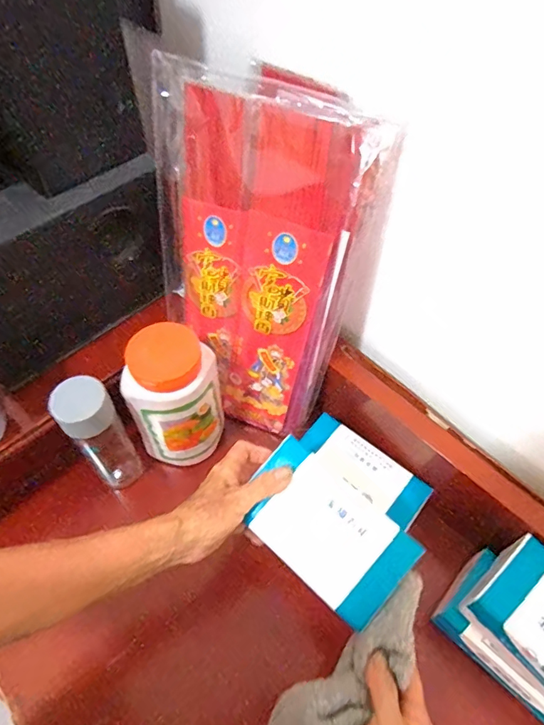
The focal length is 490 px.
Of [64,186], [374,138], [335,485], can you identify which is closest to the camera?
[374,138]

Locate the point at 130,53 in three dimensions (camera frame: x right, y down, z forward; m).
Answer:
(-0.132, -0.290, 0.457)

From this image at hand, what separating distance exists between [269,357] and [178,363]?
0.12m

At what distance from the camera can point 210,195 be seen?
0.48m

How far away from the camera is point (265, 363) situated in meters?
0.58

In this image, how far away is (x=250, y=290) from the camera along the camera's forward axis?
52.3 centimetres

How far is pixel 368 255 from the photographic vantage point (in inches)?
18.67

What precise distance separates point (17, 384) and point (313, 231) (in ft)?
1.23

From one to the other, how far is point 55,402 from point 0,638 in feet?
0.66

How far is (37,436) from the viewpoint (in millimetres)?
536

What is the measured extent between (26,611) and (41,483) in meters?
0.28

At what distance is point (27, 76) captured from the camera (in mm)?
433

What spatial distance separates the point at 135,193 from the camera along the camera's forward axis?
512 mm

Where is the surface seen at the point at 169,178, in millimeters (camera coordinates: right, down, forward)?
(-104, -186, 494)

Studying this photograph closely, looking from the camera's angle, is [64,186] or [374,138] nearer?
[374,138]

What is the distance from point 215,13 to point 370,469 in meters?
0.58

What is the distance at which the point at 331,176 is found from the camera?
42.5cm

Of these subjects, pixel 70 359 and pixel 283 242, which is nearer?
pixel 283 242

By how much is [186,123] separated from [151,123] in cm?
4.1

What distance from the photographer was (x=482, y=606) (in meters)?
0.44

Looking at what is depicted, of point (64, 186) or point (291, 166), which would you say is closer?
point (291, 166)

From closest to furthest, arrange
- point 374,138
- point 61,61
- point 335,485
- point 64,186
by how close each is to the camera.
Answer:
point 374,138 → point 61,61 → point 64,186 → point 335,485

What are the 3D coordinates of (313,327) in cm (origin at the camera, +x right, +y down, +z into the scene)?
(4.4, -3.8, 52.5)
